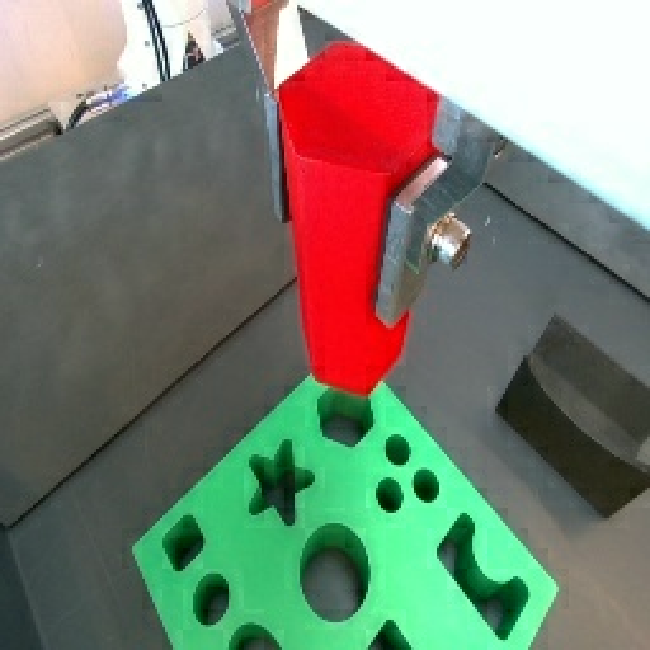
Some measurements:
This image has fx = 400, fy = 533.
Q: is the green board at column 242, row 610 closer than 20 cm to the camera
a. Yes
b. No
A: b
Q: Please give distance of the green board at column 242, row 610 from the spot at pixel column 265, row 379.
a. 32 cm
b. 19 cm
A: b
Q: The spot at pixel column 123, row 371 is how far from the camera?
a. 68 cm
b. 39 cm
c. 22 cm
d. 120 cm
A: b
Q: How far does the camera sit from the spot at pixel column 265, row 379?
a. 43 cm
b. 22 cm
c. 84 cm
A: a
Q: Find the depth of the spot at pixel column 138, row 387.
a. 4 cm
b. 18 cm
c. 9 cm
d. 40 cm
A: d
